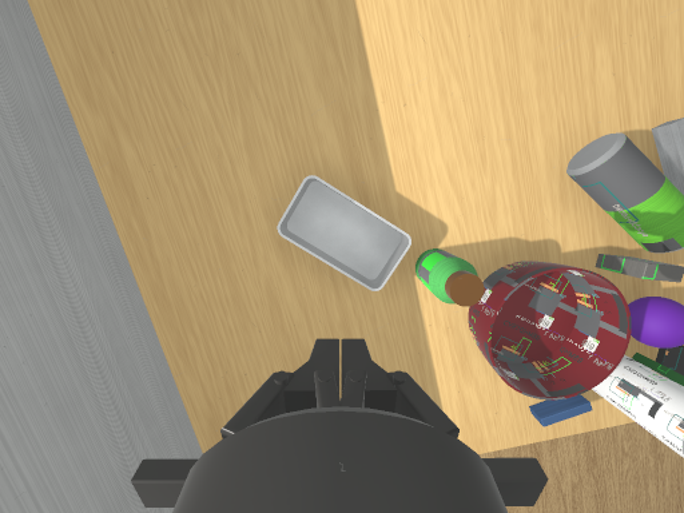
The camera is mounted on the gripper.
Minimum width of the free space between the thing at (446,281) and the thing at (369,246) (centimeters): 2.6 cm
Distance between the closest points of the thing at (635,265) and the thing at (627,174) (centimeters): 0.9 cm
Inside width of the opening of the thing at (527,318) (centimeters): 13.9 cm
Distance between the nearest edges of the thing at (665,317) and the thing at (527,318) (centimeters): 3.5 cm
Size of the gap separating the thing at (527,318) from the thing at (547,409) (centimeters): 5.4 cm
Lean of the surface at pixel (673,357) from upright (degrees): 90°
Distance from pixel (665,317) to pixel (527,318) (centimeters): 12.5 cm
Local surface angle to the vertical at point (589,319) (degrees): 7°
